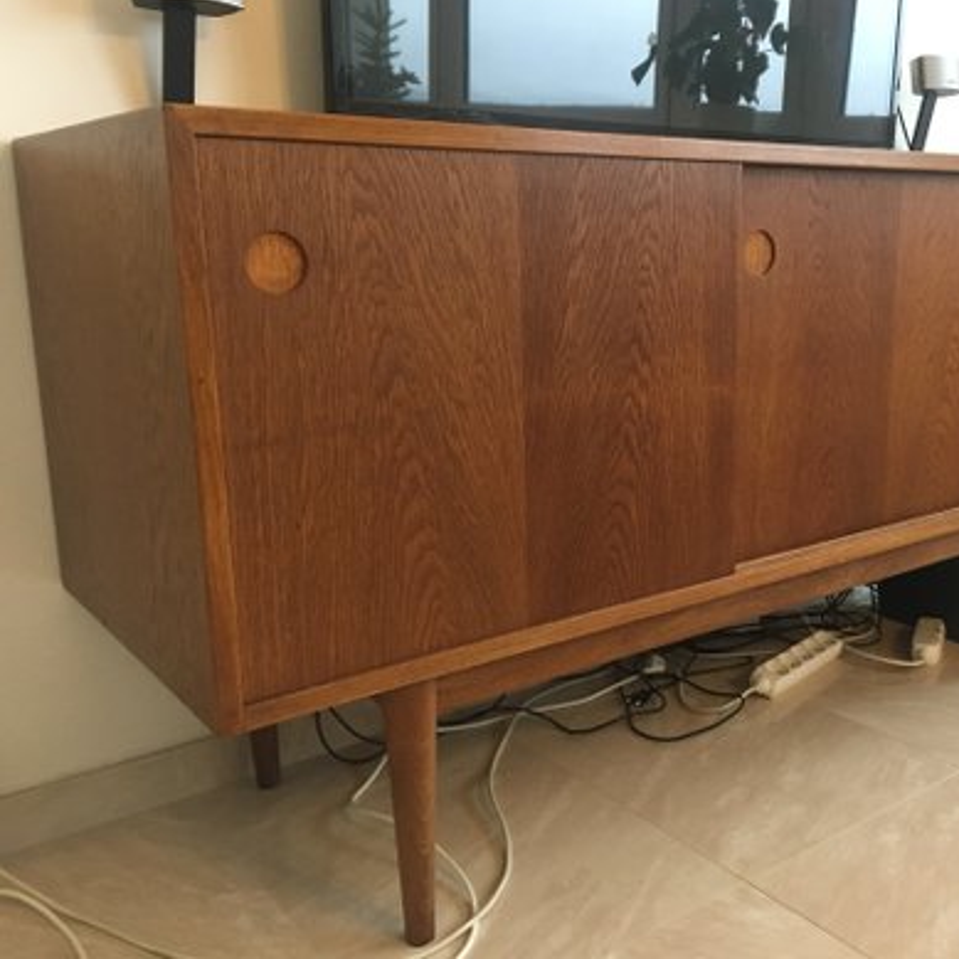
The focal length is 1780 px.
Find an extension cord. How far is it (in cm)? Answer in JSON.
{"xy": [795, 664], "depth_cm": 346.2}
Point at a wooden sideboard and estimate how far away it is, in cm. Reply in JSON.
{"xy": [568, 393], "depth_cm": 243.4}
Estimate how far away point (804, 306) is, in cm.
271.8
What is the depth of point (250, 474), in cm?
218.2
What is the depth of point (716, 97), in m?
3.193
